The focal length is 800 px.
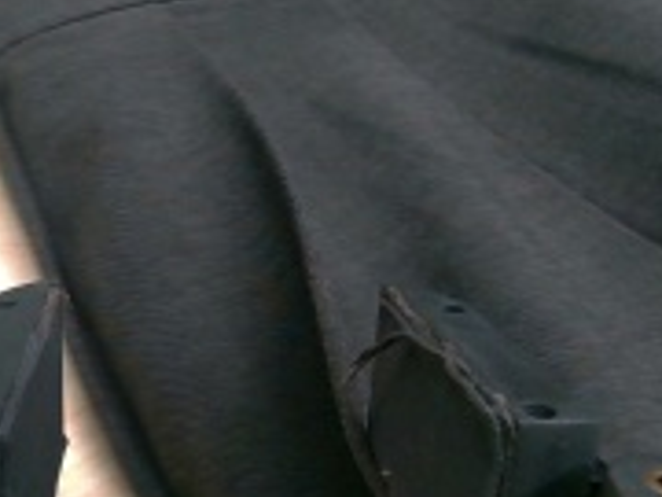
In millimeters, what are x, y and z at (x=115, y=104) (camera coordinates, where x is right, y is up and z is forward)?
(-51, 34, 186)

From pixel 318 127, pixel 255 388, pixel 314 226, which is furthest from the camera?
pixel 318 127

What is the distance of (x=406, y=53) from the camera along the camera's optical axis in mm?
238

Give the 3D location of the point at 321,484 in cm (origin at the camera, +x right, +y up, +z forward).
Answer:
(-0.2, -4.0, 13.5)

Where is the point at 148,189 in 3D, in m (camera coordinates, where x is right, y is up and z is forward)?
(-0.039, 0.013, 0.170)

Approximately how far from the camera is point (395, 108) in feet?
0.688

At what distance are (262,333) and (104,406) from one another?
36 millimetres

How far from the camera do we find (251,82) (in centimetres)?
20.4

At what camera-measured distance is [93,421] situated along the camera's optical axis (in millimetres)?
157

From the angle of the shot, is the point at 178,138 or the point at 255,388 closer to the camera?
the point at 255,388

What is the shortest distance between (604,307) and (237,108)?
95mm

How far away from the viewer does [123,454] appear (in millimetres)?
153

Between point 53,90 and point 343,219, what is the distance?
7.6cm

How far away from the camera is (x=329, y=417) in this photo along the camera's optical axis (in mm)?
147

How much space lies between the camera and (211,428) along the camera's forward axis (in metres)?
0.141

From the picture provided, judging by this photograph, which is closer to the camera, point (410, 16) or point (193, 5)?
point (193, 5)

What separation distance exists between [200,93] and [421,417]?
0.406 feet

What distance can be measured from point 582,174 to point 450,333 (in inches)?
5.94

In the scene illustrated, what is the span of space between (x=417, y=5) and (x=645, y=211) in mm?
88

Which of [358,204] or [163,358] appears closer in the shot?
[163,358]

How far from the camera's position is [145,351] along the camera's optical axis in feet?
0.507

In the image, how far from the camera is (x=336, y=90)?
0.690 ft

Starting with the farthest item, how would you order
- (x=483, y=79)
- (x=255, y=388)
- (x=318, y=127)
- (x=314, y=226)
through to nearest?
1. (x=483, y=79)
2. (x=318, y=127)
3. (x=314, y=226)
4. (x=255, y=388)
